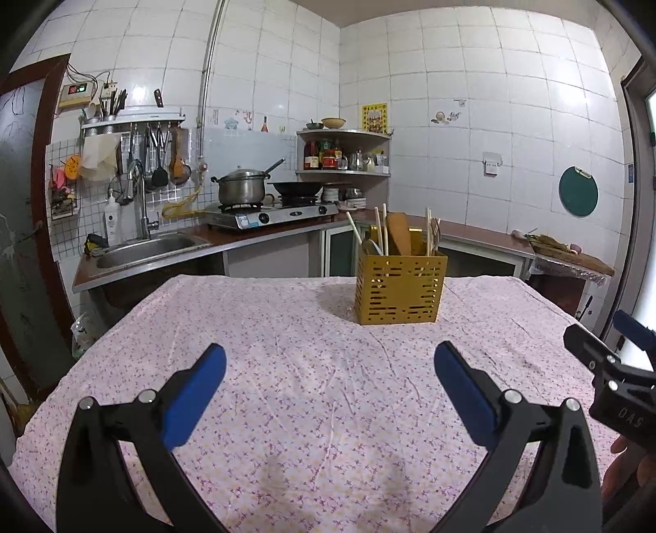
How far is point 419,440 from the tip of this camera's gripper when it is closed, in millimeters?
195

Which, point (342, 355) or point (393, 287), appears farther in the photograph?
point (393, 287)

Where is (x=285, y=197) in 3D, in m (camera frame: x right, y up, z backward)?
(-0.255, 0.427, -1.450)

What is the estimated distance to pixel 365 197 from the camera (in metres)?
2.11

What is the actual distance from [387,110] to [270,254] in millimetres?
1569

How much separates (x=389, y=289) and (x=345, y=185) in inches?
73.21

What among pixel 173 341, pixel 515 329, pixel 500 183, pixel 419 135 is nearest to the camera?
pixel 173 341

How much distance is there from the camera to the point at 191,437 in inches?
7.66

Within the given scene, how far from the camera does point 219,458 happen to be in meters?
0.18

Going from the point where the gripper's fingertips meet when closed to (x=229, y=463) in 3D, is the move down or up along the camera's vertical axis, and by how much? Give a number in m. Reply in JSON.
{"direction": "down", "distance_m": 0.153}

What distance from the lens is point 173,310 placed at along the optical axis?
17.05 inches

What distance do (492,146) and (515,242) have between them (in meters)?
0.72

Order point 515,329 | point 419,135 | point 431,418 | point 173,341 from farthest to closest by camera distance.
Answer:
point 419,135, point 515,329, point 173,341, point 431,418

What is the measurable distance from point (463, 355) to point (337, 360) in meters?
0.20

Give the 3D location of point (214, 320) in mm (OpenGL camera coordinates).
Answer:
(-207, -94, -422)

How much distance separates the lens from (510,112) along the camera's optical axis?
3.789 ft

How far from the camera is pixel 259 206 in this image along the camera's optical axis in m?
1.22

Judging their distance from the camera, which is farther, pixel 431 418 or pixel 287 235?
pixel 287 235

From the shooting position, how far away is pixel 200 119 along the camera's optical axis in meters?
1.14

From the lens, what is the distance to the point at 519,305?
0.49 metres

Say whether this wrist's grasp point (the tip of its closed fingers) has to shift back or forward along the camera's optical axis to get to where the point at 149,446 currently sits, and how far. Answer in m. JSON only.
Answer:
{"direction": "back", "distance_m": 0.088}

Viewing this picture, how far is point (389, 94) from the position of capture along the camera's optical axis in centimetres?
169.6

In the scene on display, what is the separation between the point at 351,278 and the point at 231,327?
33.2 centimetres

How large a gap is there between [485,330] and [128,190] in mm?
1228

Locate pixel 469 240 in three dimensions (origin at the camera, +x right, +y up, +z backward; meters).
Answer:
(0.725, 0.150, -1.151)

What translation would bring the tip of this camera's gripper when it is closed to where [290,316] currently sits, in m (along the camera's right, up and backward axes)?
(-0.068, -0.052, -0.321)

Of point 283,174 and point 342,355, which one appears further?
point 283,174
